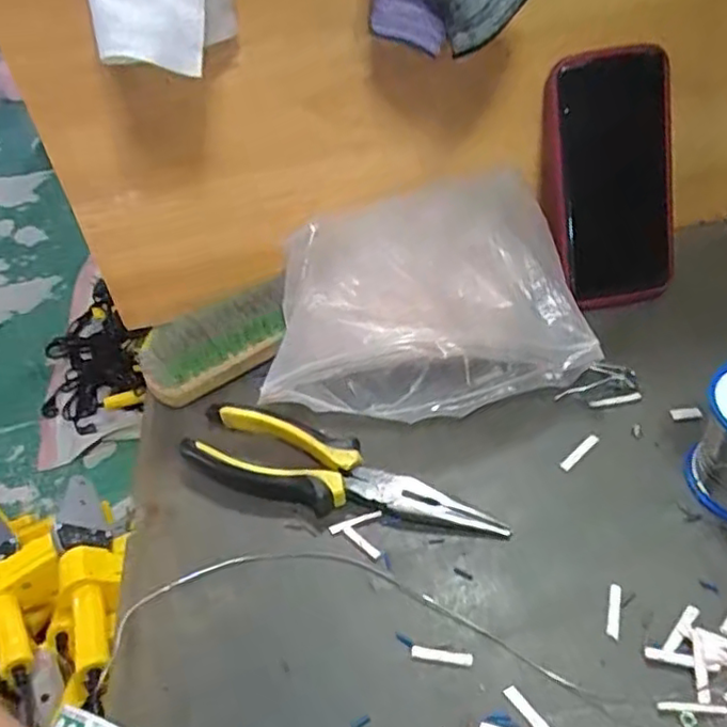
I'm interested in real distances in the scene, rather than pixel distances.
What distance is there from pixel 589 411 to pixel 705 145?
0.794 ft

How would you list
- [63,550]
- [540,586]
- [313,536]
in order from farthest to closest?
[63,550] → [313,536] → [540,586]

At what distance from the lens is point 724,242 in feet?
1.78

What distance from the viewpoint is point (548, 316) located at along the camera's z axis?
1.433 feet

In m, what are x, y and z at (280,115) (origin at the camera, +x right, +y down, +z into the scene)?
(-0.054, -0.162, 0.449)

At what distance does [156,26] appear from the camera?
35.4cm

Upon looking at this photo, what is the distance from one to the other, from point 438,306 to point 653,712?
23.8 centimetres

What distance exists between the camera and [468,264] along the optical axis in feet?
1.43

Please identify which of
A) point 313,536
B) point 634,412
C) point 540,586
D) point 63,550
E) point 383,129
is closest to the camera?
point 540,586

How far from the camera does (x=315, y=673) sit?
0.33 m

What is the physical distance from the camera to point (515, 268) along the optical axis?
0.44m

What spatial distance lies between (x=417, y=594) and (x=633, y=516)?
127 mm

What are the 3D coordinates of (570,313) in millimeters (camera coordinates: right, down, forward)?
(133, -32, 437)

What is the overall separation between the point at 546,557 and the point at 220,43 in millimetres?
345

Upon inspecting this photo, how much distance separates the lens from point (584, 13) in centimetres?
45.6

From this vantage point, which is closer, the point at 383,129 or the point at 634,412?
the point at 634,412

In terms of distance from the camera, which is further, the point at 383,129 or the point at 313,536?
the point at 383,129

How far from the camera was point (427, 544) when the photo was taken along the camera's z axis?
1.221 ft

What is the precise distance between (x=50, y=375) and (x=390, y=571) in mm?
1570

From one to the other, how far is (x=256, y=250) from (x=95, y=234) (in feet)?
0.37

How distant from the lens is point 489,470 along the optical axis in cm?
40.7

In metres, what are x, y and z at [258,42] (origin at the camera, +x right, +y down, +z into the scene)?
(-0.064, -0.196, 0.419)
